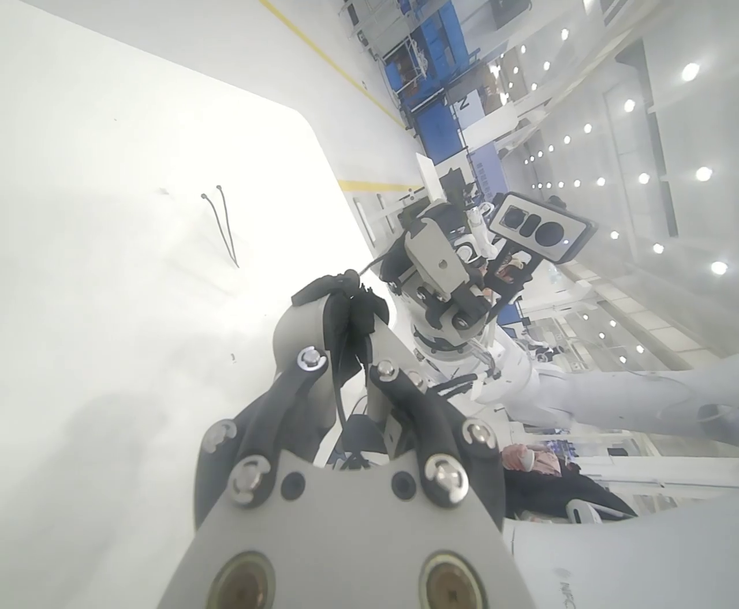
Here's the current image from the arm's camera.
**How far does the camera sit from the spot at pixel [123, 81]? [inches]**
About 12 inches.

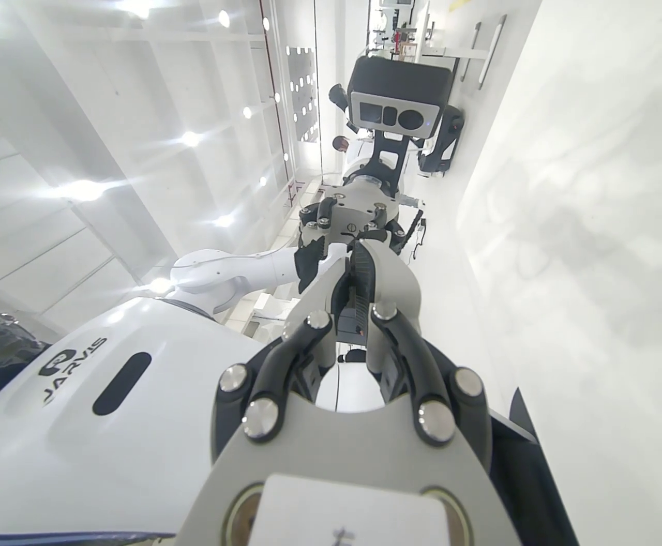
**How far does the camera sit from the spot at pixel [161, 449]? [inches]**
About 10 inches.

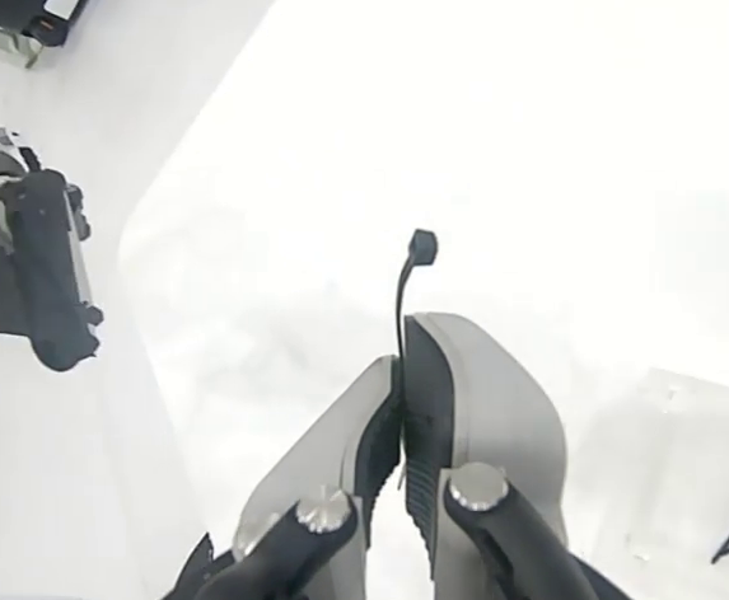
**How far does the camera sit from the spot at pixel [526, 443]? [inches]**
About 3 inches.

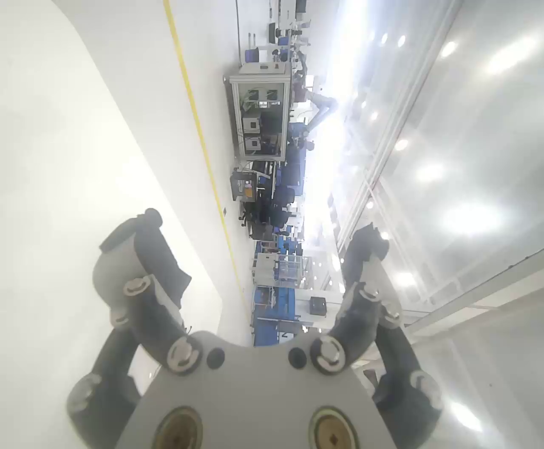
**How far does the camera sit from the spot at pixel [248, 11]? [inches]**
About 135 inches.

